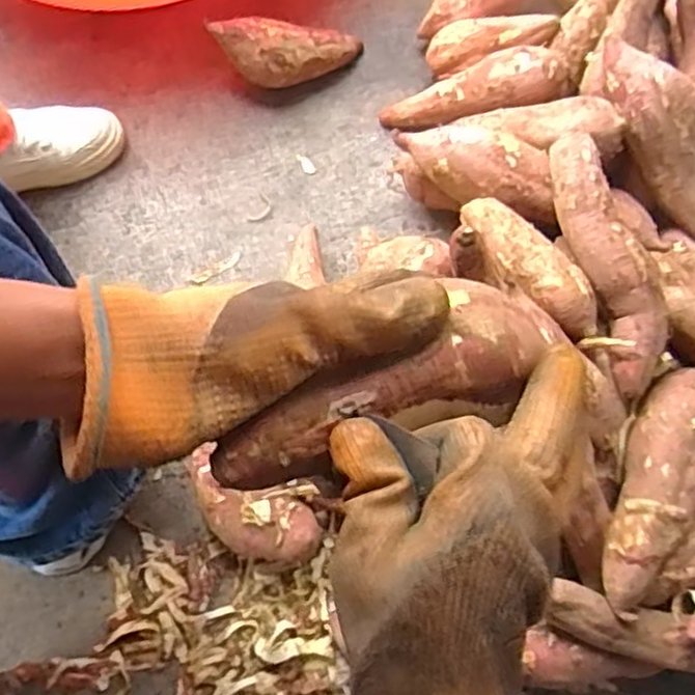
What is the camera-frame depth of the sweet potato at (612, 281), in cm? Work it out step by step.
Edges: (564, 135), (652, 377)
Actual size across the line of sight ≈ 23.8 cm
Size in the image = √((652 − 564)² + (377 − 135)²) = 258 px
Focal length ≈ 730 px
Depth = focal length × actual size / size in the image = 730 × 23.8 / 258 = 67.3 cm
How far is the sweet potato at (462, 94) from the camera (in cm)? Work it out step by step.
Edges: (379, 115), (568, 71)
Actual size across the line of sight ≈ 22.0 cm
Size in the image = √((568 − 379)² + (115 − 71)²) = 194 px
Depth = focal length × actual size / size in the image = 730 × 22.0 / 194 = 82.8 cm
